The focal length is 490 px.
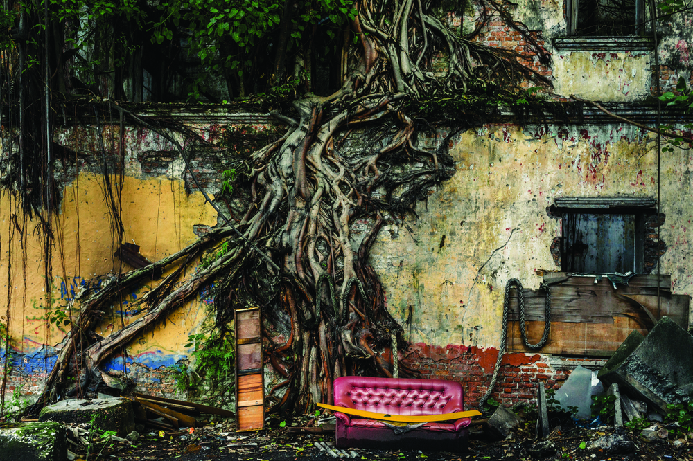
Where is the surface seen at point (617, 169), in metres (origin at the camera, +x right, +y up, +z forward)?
(3.33, 0.75, 5.97)

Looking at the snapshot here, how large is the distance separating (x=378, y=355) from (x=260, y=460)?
1.89 metres

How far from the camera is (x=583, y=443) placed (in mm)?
4559

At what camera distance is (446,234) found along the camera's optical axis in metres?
6.06

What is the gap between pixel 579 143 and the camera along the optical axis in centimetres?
603

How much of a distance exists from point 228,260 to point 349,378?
2048 mm

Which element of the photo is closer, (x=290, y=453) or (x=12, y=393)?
(x=290, y=453)

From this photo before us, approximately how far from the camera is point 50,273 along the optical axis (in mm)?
6160

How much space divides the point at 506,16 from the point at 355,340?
4.54 m

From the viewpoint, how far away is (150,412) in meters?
5.55

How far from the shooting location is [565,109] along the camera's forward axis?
6027mm

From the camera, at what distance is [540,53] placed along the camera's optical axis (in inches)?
245

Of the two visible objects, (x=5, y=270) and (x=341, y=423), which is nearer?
(x=341, y=423)

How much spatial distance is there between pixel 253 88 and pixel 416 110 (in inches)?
88.5

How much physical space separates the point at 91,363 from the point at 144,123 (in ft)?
10.00

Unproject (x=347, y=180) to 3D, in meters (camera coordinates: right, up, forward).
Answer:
(0.01, 0.63, 6.07)

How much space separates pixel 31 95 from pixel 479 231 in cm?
585

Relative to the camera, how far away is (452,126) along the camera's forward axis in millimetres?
6125

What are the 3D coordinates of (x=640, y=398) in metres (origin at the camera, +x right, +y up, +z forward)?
(3.03, -1.73, 5.00)

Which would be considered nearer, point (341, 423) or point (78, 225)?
point (341, 423)

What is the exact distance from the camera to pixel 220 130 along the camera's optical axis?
6.29 meters
